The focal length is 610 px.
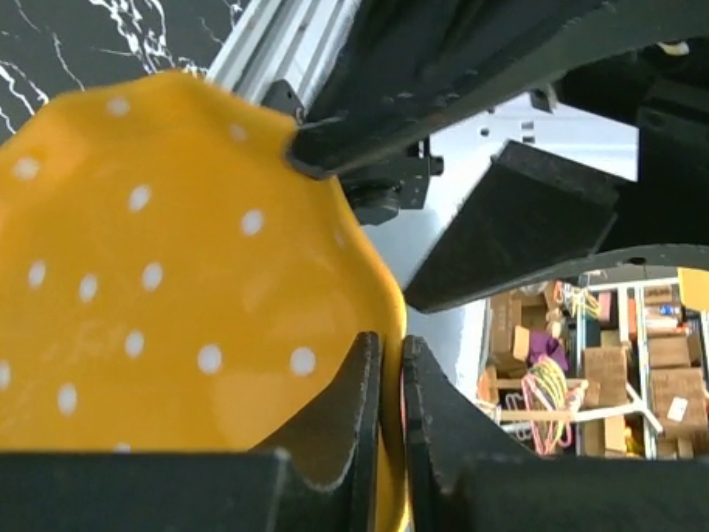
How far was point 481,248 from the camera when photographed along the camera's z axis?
0.703ft

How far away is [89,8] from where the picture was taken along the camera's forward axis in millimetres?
369

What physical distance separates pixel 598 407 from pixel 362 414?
3.996m

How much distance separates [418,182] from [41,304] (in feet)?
0.818

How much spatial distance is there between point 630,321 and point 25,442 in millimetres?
4345

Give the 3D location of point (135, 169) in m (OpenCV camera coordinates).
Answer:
(-0.069, -0.031, 0.198)

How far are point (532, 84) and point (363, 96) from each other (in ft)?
0.123

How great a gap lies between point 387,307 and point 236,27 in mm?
415

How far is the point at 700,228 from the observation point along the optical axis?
0.188 meters

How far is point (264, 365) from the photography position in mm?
173

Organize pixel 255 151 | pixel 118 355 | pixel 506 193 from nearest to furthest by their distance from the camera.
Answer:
pixel 255 151, pixel 118 355, pixel 506 193

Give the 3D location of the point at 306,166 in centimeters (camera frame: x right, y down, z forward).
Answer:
(-1.1, -2.3, 14.0)

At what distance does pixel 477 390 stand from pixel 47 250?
2.552 ft

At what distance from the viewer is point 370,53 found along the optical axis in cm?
14.0

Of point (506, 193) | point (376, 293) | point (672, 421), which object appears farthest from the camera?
point (672, 421)

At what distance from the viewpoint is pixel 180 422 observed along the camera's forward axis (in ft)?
0.603

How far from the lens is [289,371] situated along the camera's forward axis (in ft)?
0.554

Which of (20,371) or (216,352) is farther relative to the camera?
(20,371)

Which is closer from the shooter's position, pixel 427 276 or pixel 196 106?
pixel 196 106

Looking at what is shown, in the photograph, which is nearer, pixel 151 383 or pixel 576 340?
pixel 151 383

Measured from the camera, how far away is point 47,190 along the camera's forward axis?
0.212 metres

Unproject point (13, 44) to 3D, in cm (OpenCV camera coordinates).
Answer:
(-17.5, -11.5, 32.5)

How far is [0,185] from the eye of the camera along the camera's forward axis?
0.699ft
